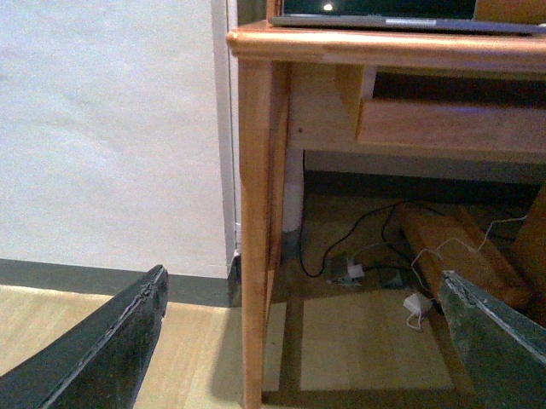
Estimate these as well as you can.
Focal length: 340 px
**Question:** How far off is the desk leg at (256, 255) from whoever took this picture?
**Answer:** 491 mm

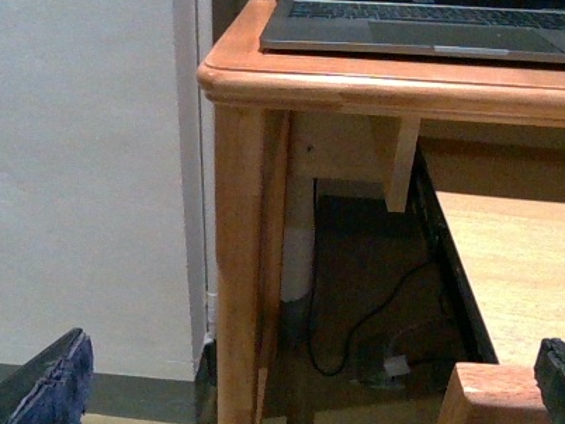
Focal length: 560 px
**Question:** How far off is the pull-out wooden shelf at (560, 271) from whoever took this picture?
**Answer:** 329 mm

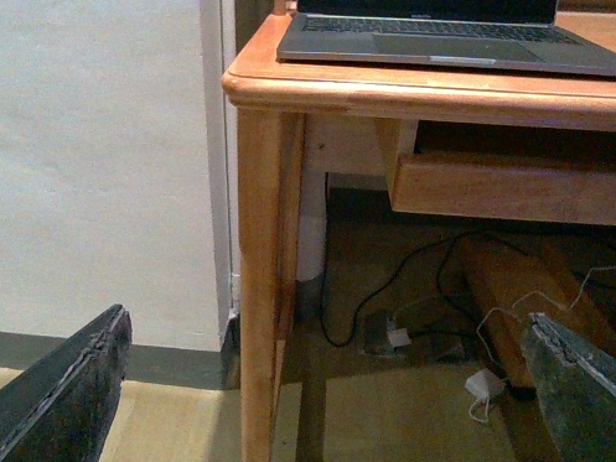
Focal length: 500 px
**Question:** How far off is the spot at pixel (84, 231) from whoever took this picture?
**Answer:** 817 mm

